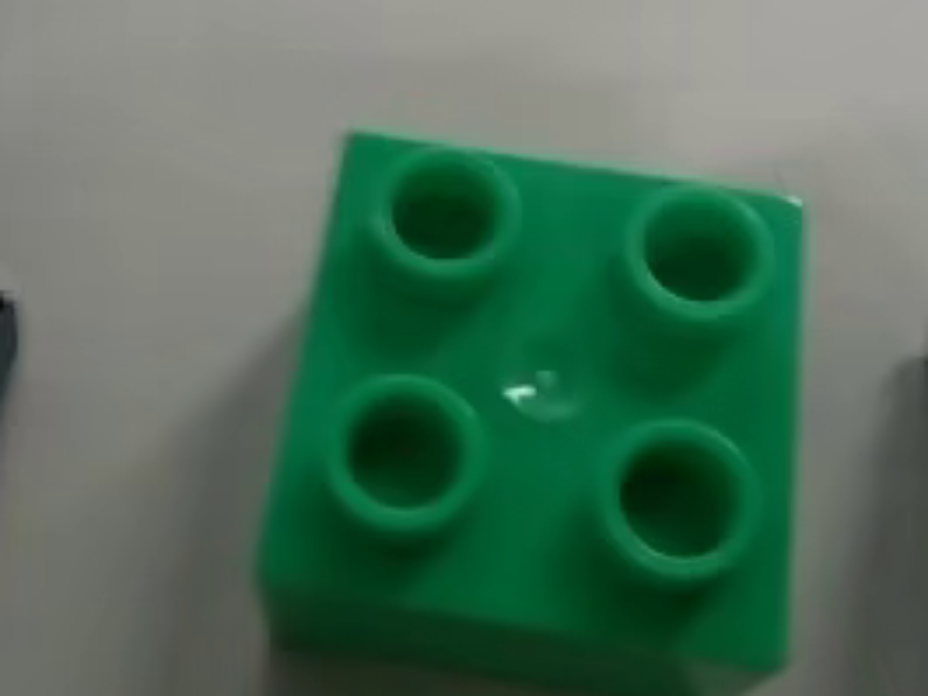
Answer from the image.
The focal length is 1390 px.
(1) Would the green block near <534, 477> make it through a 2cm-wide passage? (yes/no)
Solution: No.
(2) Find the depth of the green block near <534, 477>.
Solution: Measured from the camera, the green block near <534, 477> is 3.4in away.
